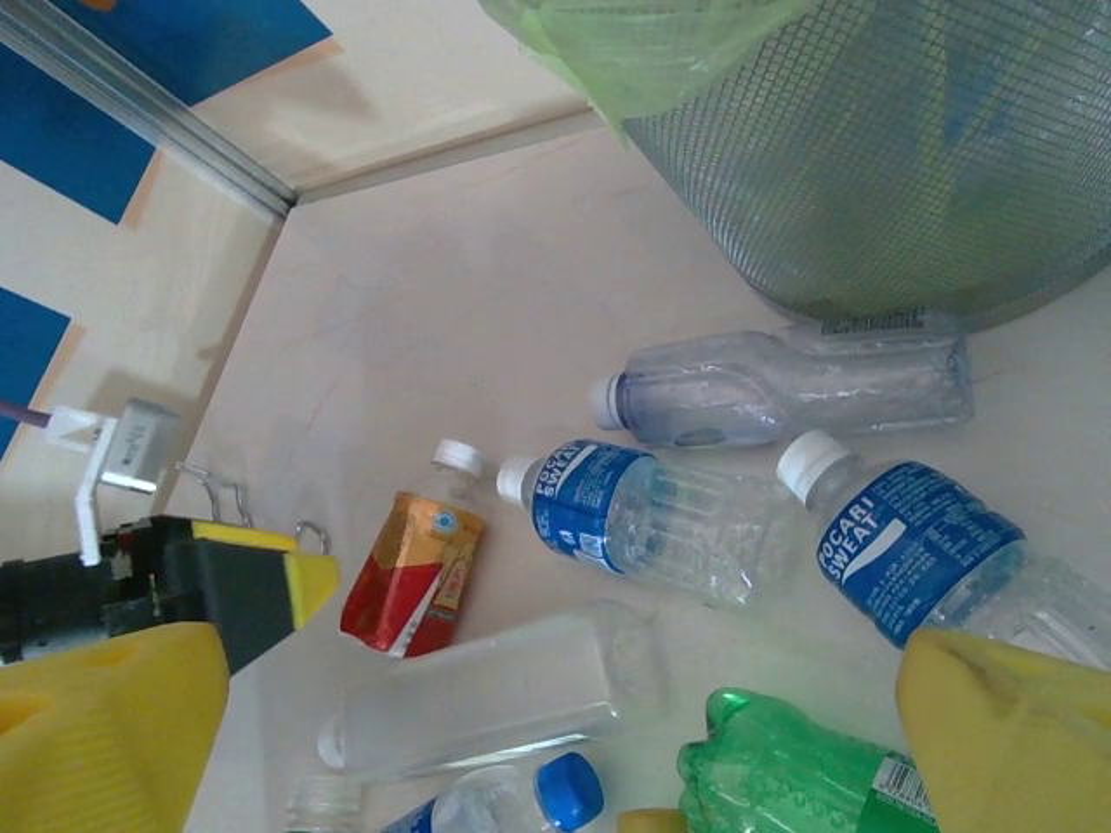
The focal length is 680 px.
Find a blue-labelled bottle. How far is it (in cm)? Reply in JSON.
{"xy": [912, 547], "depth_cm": 24.3}
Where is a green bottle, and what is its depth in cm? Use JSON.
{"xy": [769, 771], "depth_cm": 24.7}
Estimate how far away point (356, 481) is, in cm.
53.0
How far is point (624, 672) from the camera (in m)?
0.31
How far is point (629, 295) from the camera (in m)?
0.45
